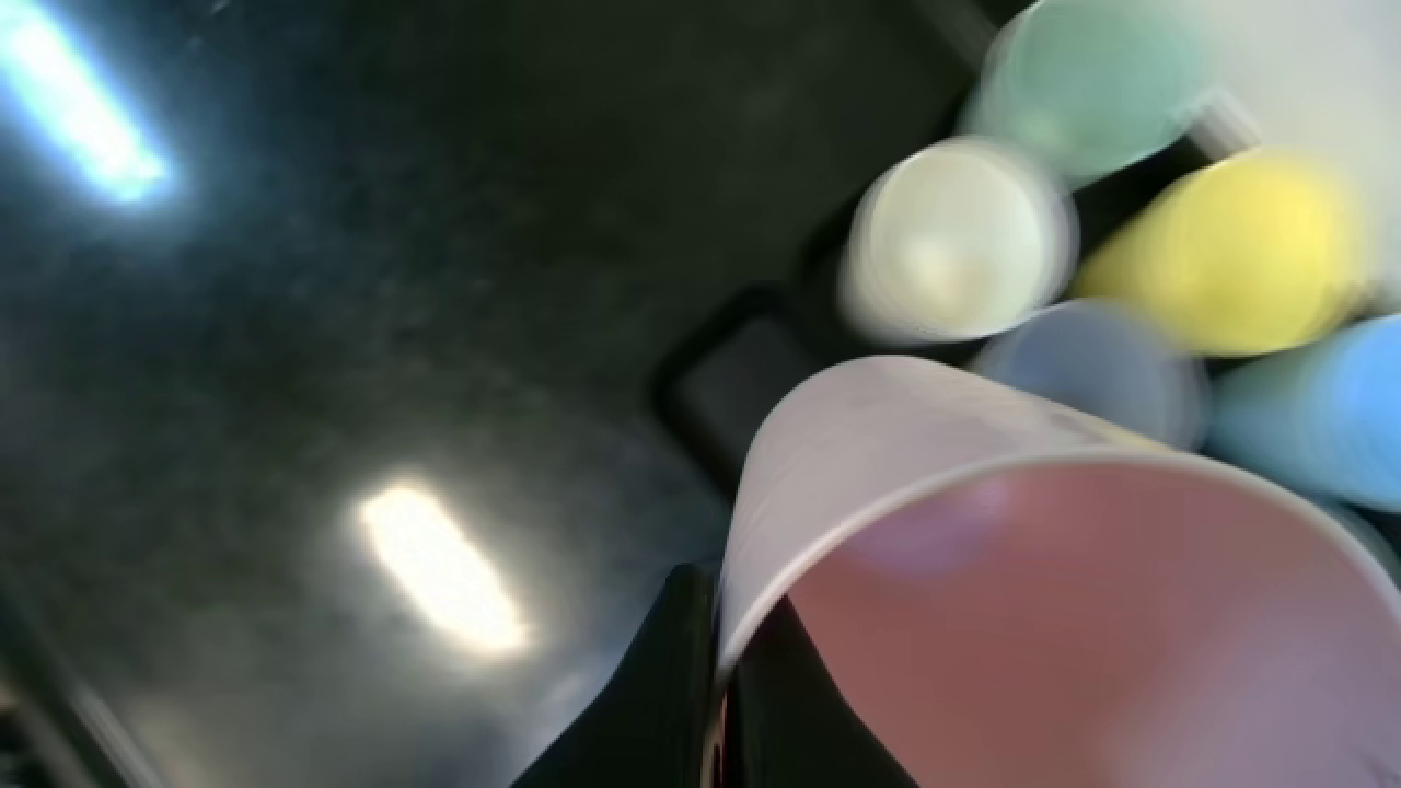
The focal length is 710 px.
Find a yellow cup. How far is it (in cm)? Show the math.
Position in the image: (1248, 252)
Endpoints: (1153, 208), (1351, 309)
Size in pixels = sqrt((1351 - 1153)**2 + (309 - 208)**2) = 222 px
Real size ~ 7.9 cm
Depth = focal length * real size / size in pixels = 710 * 7.9 / 222 = 25.3 cm
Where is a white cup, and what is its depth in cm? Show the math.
Position in the image: (957, 237)
Endpoints: (957, 136), (957, 342)
Size in pixels = 342 - 136 = 206 px
Real size ~ 7.9 cm
Depth = focal length * real size / size in pixels = 710 * 7.9 / 206 = 27.2 cm
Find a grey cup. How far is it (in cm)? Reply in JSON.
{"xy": [1084, 373], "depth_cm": 25.8}
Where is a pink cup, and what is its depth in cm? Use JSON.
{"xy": [1051, 574], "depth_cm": 12.1}
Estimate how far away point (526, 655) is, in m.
0.328
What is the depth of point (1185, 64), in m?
0.266
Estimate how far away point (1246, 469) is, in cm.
30.3
